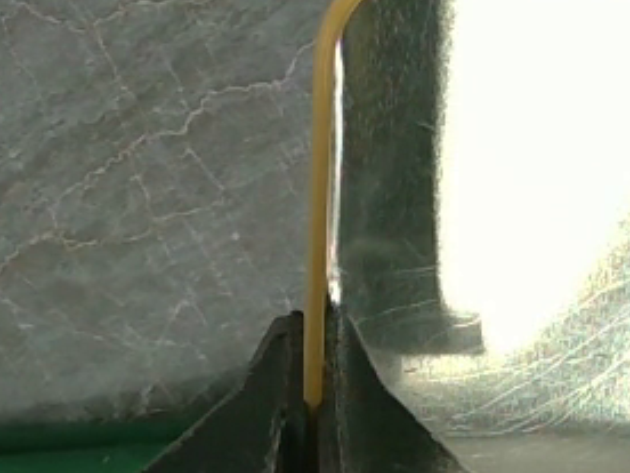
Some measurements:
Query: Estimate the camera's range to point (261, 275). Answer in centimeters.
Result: That's 21 cm.
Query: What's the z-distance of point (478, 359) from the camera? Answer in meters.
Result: Maybe 0.18 m.
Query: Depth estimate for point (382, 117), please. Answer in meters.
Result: Its depth is about 0.16 m.
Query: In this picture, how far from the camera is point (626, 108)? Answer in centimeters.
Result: The depth is 15 cm.
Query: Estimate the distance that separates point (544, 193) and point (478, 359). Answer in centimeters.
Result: Estimated: 4 cm.
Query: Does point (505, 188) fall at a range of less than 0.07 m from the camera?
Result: no
